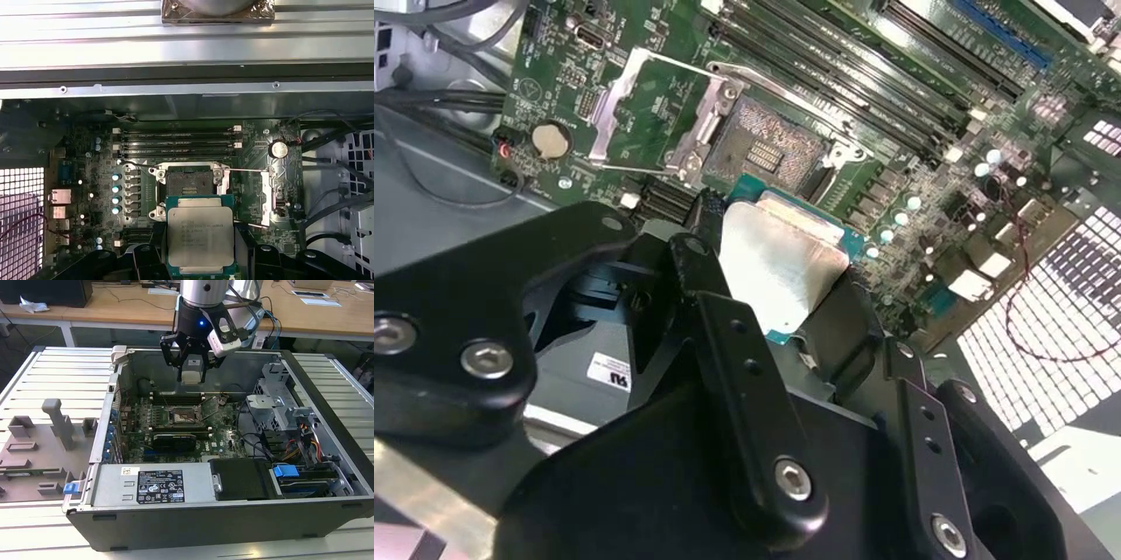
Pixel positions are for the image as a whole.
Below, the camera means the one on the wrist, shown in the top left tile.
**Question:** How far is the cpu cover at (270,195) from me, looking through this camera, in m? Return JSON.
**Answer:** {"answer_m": 0.240}

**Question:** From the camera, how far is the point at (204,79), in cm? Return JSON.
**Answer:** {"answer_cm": 14.9}

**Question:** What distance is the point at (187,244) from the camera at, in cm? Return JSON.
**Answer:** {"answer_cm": 15.1}

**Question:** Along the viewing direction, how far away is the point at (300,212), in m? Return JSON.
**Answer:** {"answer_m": 0.288}

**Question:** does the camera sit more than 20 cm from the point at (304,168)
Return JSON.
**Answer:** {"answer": true}

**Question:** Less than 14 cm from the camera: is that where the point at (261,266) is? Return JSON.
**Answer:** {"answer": true}

